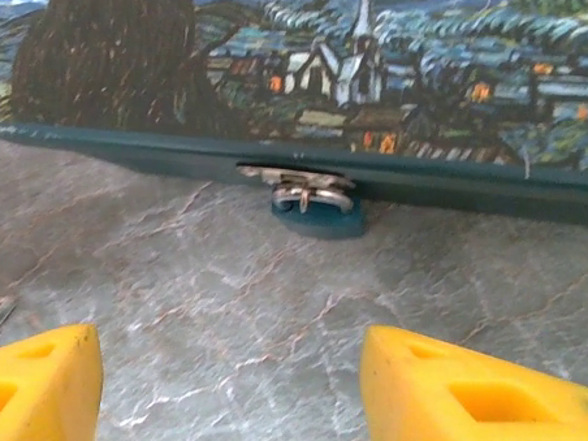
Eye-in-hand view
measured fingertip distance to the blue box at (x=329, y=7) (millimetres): 67
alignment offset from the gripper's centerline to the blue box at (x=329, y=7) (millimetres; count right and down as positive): [19, -56]
